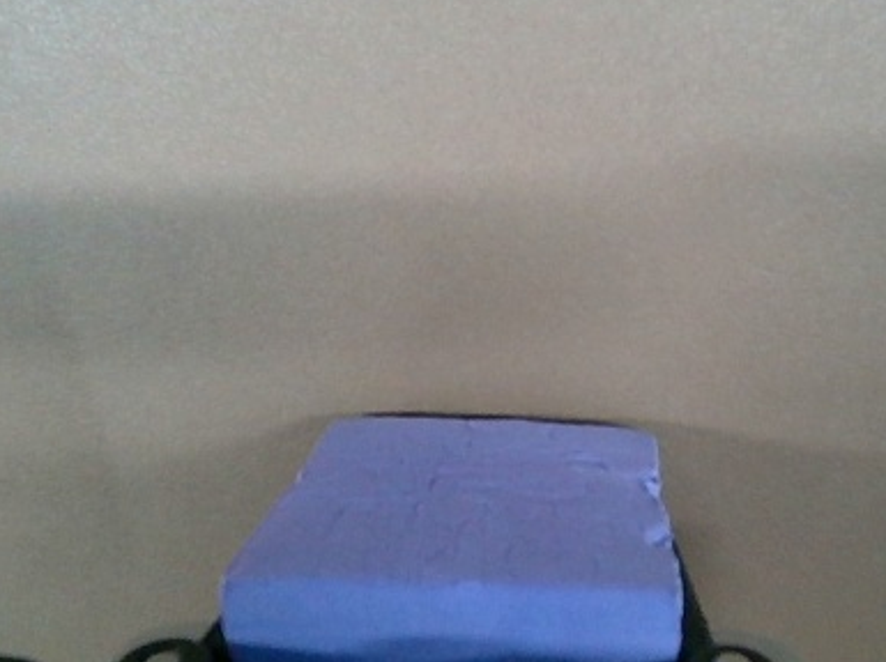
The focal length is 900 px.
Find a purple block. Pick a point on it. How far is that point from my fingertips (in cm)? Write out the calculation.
Where the fingertips would meet: at (478, 608), depth ≈ 16.4 cm
Purple block: at (452, 605), depth ≈ 11.1 cm
Ahead = object depth - fingertip depth = 11.1 - 16.4 = -5.3 cm
Right of the fingertips ≈ 0.0 cm
Down from the fingertips ≈ -2.0 cm
Straight-line distance = √(ahead² + right² + down²) = √((-5.3)² + 0.0² + (-2.0)²) = 5.7 cm
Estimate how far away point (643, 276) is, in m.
0.164
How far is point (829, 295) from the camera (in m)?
0.163
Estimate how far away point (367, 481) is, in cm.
14.0
